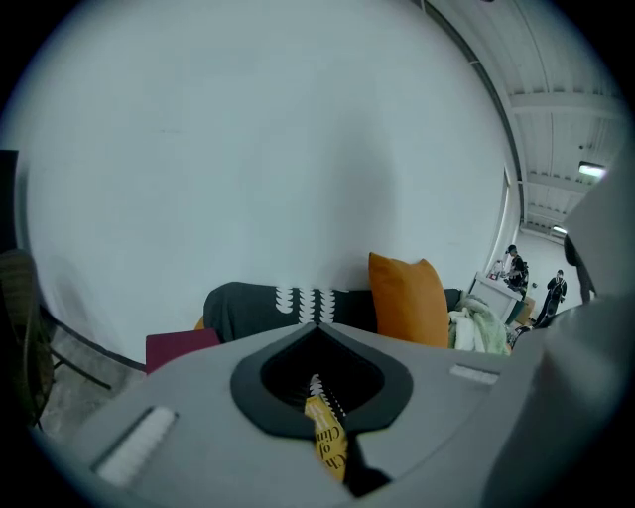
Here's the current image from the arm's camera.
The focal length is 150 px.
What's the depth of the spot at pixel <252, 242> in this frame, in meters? 0.360 m
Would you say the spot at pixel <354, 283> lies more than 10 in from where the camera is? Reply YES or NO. YES
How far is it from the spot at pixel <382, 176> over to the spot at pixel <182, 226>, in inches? 22.9 in
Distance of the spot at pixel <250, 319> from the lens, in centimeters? 34.0 cm
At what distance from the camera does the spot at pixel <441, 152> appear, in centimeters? 47.0 cm
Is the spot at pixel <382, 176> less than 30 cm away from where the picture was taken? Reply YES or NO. NO
